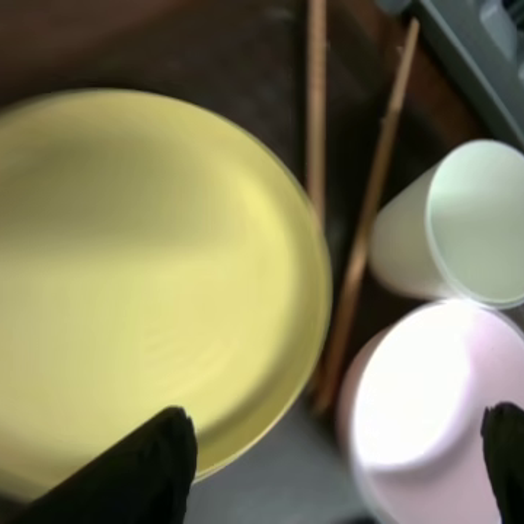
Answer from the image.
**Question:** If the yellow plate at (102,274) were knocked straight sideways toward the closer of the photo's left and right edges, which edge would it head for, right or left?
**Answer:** Left

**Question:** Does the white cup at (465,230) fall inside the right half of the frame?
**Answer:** Yes

